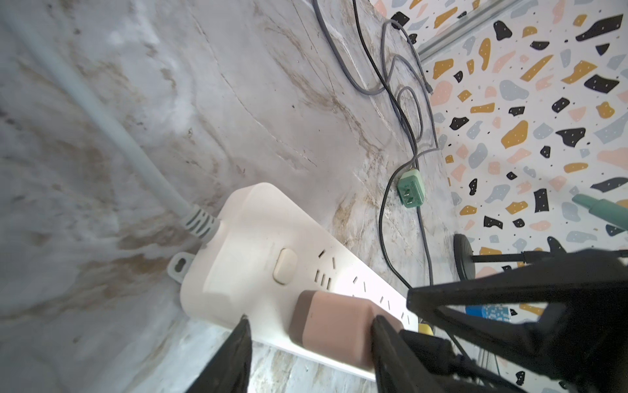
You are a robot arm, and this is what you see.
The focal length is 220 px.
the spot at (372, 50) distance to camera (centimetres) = 35.7
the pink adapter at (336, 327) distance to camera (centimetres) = 10.1
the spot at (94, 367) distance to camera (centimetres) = 8.7
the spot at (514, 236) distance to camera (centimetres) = 57.7
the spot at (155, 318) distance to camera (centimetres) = 10.3
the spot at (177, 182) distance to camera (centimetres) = 12.0
